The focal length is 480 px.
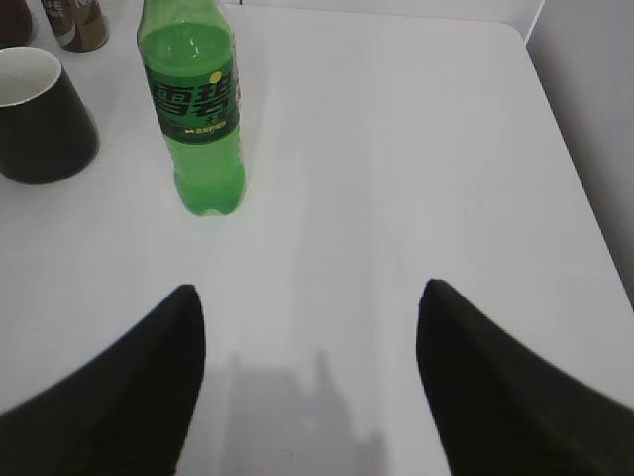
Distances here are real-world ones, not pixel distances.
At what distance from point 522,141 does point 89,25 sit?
478mm

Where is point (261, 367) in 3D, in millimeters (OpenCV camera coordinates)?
(-41, 103, 341)

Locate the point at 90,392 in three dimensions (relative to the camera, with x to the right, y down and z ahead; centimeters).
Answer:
(-3.7, 2.7, 7.8)

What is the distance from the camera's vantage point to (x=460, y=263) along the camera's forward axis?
0.398m

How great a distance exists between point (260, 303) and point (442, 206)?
0.184 m

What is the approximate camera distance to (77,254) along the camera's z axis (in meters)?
0.392

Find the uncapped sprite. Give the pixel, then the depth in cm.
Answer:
(199, 119), 32.3 cm

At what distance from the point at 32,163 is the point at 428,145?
1.162 ft

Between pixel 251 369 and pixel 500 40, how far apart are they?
19.36 inches

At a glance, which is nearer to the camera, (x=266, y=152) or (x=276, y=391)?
(x=276, y=391)

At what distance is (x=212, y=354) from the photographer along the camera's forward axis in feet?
1.133

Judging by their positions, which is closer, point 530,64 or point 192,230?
point 192,230

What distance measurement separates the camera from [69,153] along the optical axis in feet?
1.372

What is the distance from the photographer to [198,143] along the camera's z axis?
340mm

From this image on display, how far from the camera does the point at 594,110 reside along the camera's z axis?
51.2 centimetres

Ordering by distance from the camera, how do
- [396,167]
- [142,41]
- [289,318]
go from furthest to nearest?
[396,167], [289,318], [142,41]

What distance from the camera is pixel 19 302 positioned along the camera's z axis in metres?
0.365

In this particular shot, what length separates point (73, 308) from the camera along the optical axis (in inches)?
14.30
